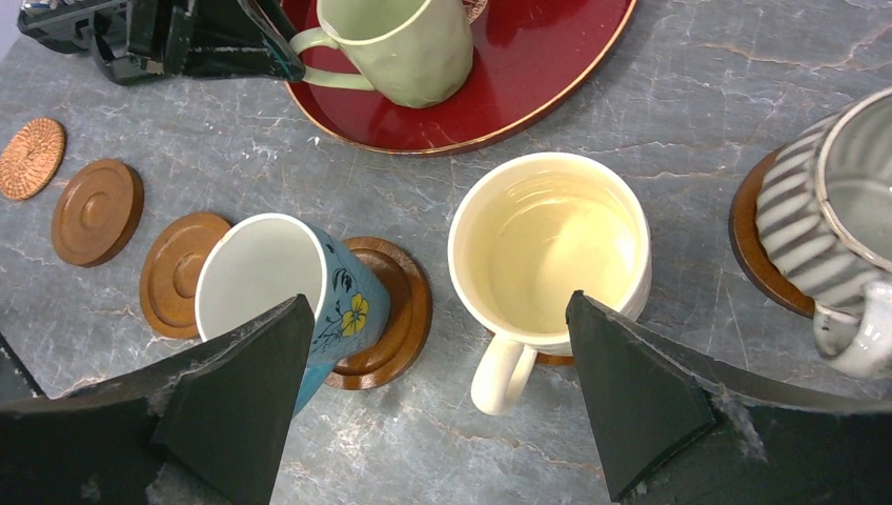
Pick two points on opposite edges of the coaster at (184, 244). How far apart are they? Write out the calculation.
Physical size ≈ 10.6 cm
Opposite edges: (160, 333), (197, 212)
Size in pixels = √((197 − 160)² + (333 − 212)²) = 127 px
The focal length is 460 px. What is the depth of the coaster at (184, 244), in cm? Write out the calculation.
Distance = focal length × physical size ÷ size in pixels = 460 × 10.6 ÷ 127 = 38.4 cm
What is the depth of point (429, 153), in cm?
31.8
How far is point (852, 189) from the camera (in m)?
0.245
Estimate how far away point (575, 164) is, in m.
0.211
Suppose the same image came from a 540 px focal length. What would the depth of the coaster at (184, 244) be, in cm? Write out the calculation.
Distance = focal length × physical size ÷ size in pixels = 540 × 10.6 ÷ 127 = 45.1 cm
